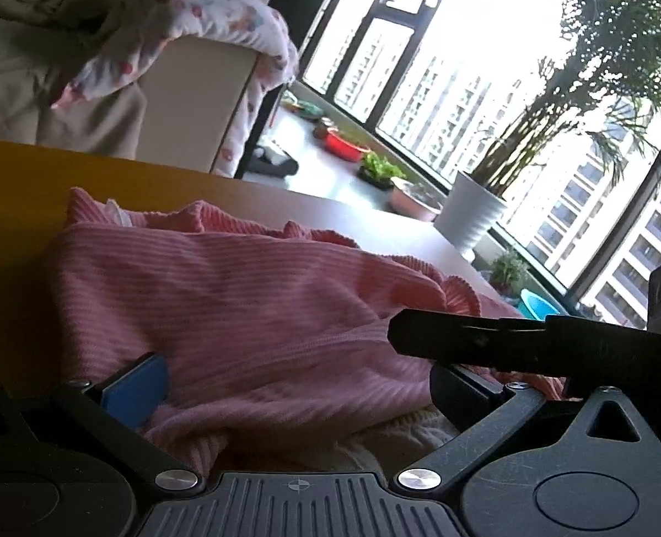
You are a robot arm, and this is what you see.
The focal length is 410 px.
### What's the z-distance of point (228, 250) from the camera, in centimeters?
17 centimeters

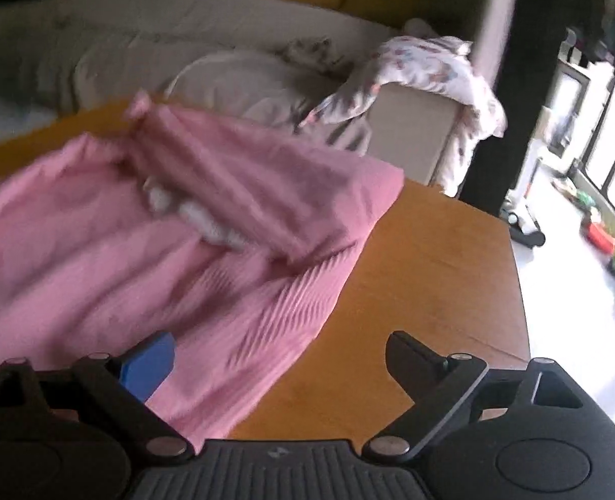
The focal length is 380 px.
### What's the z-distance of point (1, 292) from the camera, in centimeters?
17 centimeters

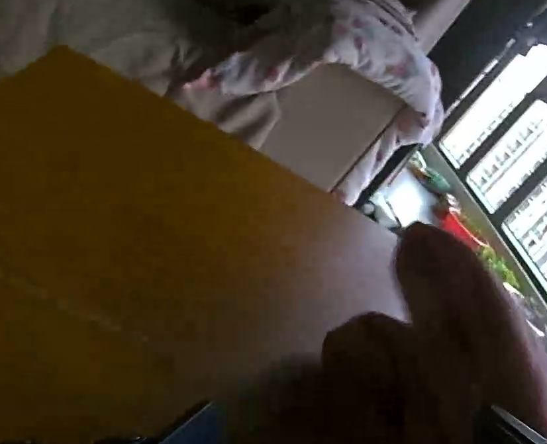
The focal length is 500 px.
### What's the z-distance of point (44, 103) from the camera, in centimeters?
29 centimeters

